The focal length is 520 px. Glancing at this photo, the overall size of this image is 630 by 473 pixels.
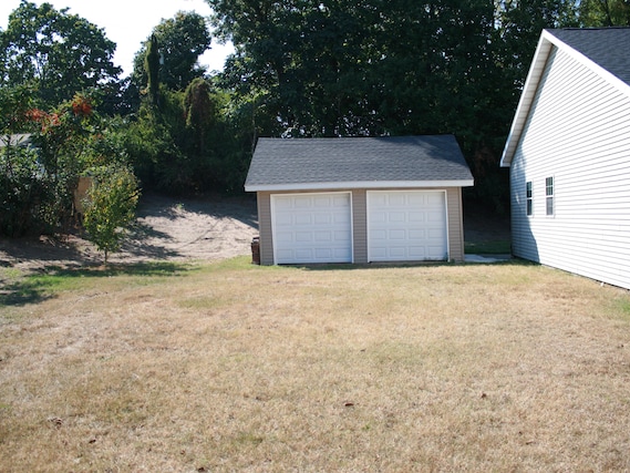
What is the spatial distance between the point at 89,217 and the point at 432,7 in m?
18.8

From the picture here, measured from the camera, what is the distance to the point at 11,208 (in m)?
15.3

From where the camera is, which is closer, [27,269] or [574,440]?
[574,440]

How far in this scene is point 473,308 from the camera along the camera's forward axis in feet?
27.0

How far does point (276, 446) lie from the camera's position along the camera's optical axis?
3.77 meters

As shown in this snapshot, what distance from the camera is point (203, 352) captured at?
5.98 metres

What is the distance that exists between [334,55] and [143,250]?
1368 cm

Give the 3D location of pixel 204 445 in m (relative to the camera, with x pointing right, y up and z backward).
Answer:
(-0.81, -1.53, -3.79)

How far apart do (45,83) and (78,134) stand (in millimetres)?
28110

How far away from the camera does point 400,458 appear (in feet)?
11.8

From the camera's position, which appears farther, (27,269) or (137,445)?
(27,269)

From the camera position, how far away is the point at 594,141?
10897 mm

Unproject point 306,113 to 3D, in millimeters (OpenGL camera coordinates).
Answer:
(-434, 5976, -25246)

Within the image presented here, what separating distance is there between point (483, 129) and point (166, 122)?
15218 mm

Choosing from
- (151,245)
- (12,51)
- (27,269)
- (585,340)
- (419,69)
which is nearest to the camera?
(585,340)

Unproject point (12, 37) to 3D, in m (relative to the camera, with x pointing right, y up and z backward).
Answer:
(-22.75, 15.00, -38.68)

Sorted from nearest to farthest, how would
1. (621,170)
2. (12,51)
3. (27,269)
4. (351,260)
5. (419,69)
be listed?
1. (621,170)
2. (27,269)
3. (351,260)
4. (419,69)
5. (12,51)

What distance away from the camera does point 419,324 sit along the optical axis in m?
7.24

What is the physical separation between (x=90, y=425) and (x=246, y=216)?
822 inches

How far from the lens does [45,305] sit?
889cm

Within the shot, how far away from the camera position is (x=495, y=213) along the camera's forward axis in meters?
26.6

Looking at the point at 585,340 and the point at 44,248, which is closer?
the point at 585,340

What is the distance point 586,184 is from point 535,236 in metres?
3.51
